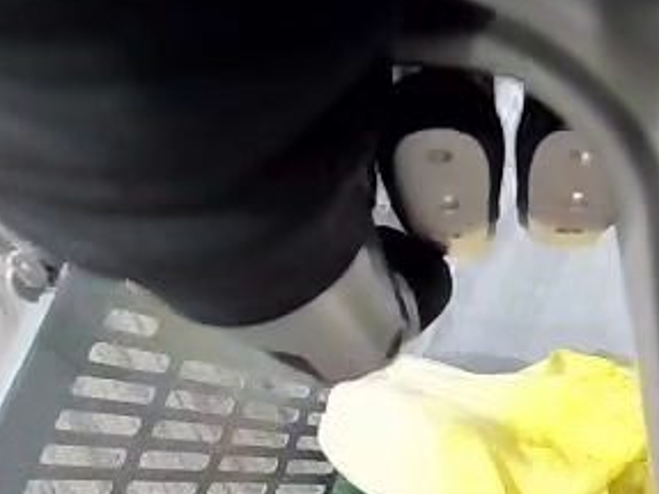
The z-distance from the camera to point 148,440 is fourteen inches.
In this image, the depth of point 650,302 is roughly three inches.
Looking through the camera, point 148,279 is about three inches away.
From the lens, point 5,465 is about twelve inches away.
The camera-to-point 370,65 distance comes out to three inches.
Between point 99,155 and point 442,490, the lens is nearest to point 99,155.
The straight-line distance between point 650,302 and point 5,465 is eleven inches.
